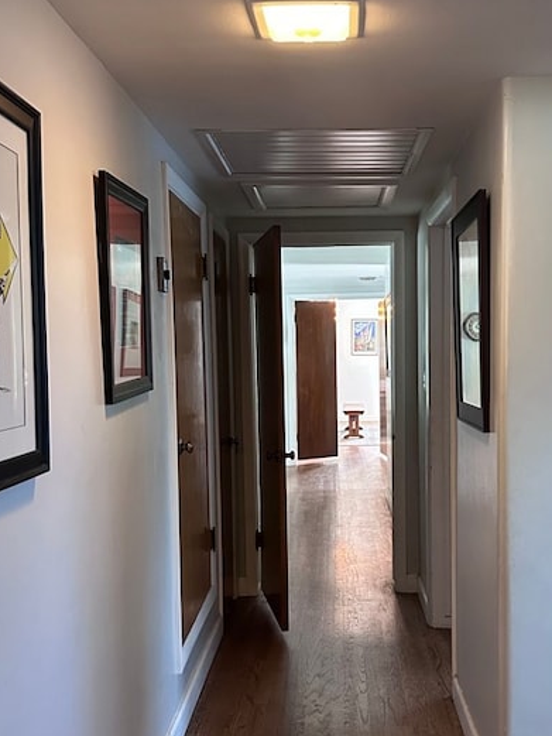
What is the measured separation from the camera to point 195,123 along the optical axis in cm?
262

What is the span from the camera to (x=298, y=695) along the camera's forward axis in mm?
3218

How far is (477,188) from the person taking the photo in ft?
8.50

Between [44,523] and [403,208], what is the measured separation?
117 inches

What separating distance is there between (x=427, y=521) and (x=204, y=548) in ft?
4.03

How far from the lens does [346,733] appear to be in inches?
113

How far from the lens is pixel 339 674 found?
3409mm

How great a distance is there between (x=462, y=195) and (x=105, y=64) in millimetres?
1365

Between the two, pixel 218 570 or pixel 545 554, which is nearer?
pixel 545 554

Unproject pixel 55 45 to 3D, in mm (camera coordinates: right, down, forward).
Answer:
(-460, -676, 1797)

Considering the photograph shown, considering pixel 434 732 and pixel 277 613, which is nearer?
pixel 434 732

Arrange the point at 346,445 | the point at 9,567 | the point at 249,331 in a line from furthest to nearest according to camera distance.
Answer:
the point at 346,445, the point at 249,331, the point at 9,567

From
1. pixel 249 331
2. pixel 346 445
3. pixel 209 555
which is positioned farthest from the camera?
pixel 346 445

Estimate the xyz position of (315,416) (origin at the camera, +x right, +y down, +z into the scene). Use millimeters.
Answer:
(468, 567, 9463)

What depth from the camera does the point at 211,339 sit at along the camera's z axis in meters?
3.93

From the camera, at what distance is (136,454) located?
2405 millimetres

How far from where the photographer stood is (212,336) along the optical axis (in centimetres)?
398

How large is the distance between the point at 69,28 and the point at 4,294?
0.76 meters

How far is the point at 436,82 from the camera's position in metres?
2.22

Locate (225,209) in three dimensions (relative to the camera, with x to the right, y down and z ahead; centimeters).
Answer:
(-25, -80, 420)

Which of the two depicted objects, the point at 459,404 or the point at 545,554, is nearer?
the point at 545,554

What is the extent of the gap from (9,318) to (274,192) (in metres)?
2.47

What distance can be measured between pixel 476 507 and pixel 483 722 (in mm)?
696
